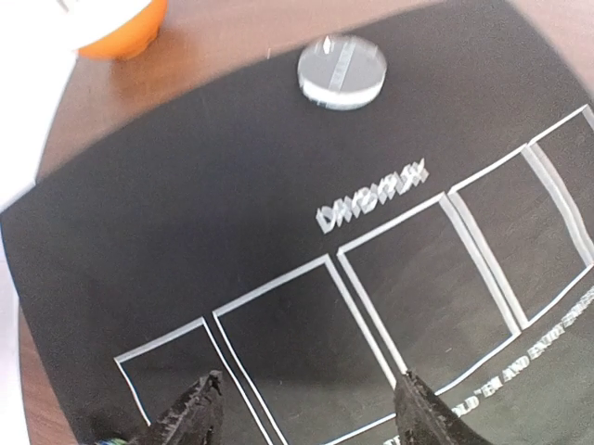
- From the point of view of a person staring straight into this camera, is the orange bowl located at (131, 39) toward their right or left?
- right
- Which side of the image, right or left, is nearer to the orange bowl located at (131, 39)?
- left
